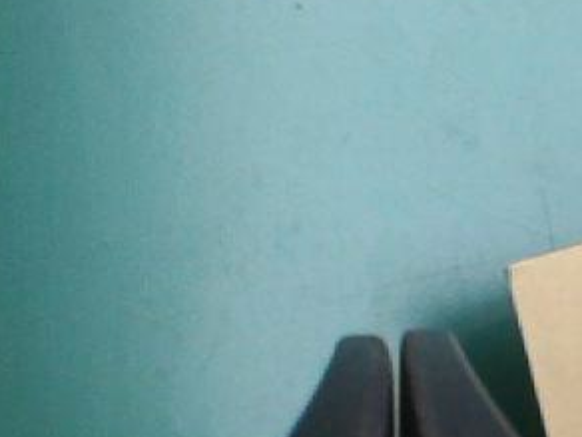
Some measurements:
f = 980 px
- estimated depth of the spot at (407, 390): 10.2 centimetres
- the spot at (68, 112) distance to camera: 33.0 centimetres
- camera depth of the spot at (286, 70): 34.8 centimetres
- the spot at (132, 396) camera range: 31.1 centimetres
- measured depth of the spot at (258, 200): 33.4 centimetres
- measured depth of the spot at (317, 340): 32.5 centimetres
- measured depth of the spot at (24, 246): 31.7 centimetres
